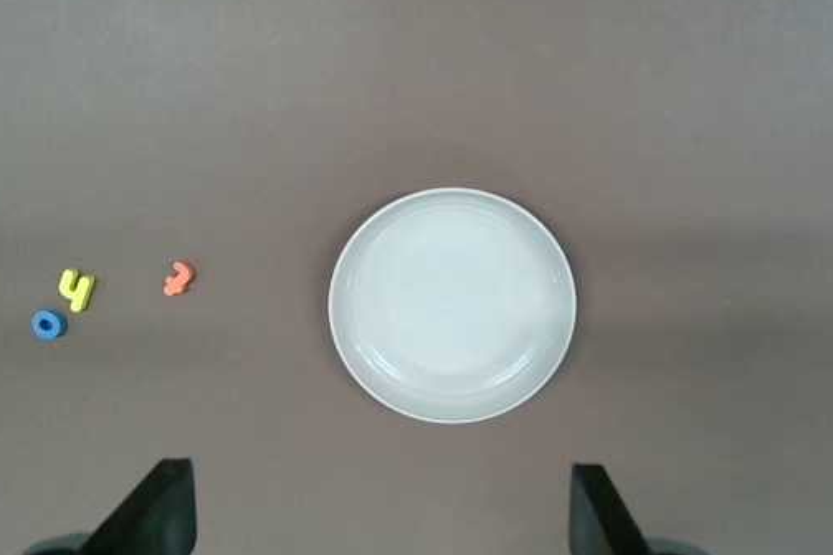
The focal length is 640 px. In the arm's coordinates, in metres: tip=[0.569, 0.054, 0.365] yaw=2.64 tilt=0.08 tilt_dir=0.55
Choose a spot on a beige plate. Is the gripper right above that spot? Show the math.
Beige plate: at (453, 304)
Going straight down, the gripper lands at: (431, 234)
Error right in the picture ≈ 0.018 m
Error up in the picture ≈ -0.060 m
Picture right, in the arm's axes = (cos(yaw), sin(yaw)) = (cos(2.64), sin(2.64)) = (-0.877, 0.481)
Picture up, in the arm's axes = (-sin(yaw), cos(yaw)) = (-0.481, -0.877)
Move = error right × picture right + error up × picture up = 0.018 × (-0.877, 0.481) + (-0.060) × (-0.481, -0.877) = (0.013, 0.061) m
Goal = tip + move = (0.569, 0.054) + (0.013, 0.061) = (0.582, 0.115) m
Distance to move = √(0.013² + 0.061²) = 0.062 m
Lined up (within 0.02 m)? 0.062 ≥ 0.02, so no
